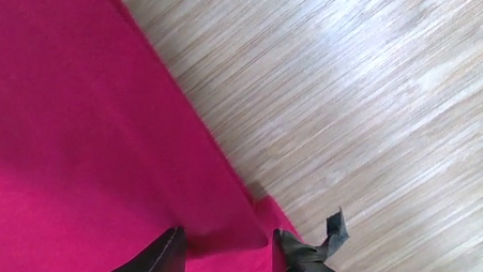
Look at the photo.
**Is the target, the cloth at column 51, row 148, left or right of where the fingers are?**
left

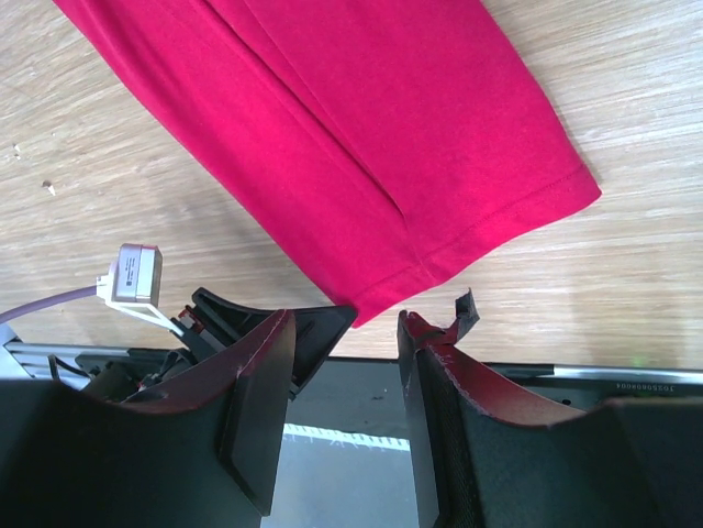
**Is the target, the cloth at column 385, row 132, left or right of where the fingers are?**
right

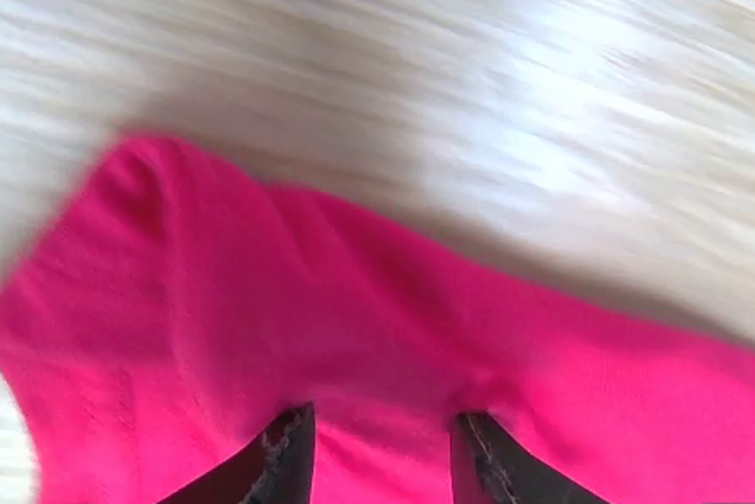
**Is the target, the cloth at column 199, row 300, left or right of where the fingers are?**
left

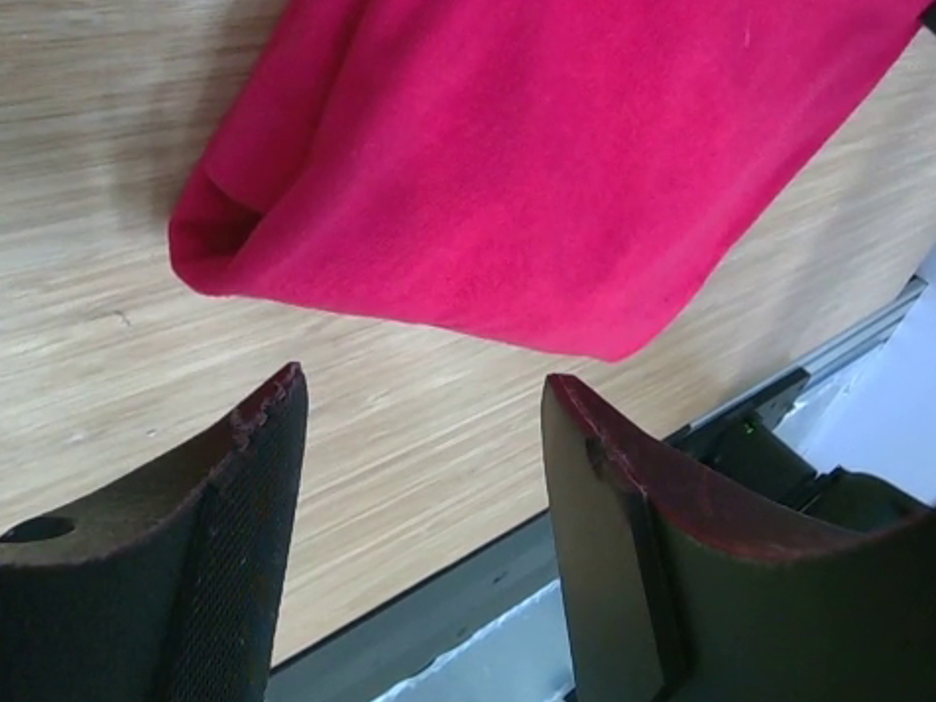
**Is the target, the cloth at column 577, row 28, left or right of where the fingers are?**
right

